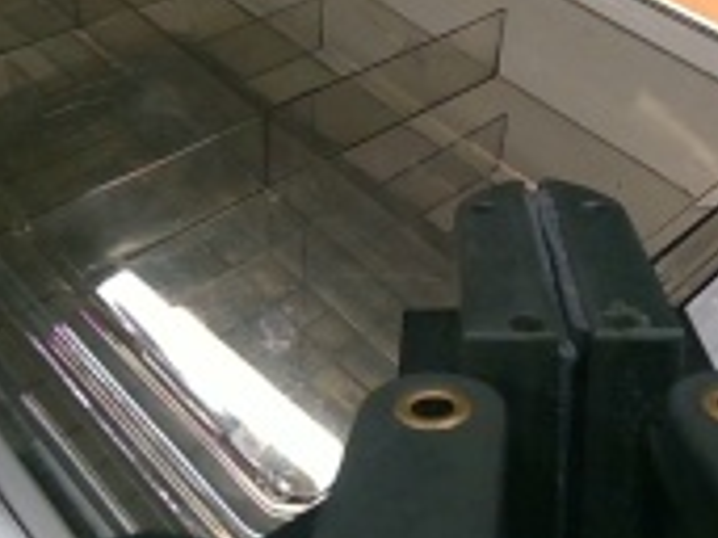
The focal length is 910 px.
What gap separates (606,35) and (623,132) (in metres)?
0.022

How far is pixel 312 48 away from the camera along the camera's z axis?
0.257 meters

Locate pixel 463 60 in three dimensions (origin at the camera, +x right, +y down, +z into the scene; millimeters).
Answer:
(27, -53, 230)

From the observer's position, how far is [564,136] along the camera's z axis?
0.711 feet

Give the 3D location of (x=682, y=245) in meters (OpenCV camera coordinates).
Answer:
(0.044, -0.003, 0.120)

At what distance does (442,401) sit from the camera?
74mm

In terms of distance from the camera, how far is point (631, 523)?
80mm

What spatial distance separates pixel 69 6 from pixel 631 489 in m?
0.226

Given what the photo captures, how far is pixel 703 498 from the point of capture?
6.3cm

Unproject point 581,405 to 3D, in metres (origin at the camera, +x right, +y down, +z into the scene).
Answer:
(0.020, 0.012, 0.080)

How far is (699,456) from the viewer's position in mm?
65

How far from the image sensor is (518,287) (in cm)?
8.5

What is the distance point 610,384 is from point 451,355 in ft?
0.051

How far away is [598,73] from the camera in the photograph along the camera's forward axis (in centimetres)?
20.1

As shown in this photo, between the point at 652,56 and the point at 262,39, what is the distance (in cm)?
11.6

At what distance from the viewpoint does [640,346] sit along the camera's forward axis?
7.6 centimetres
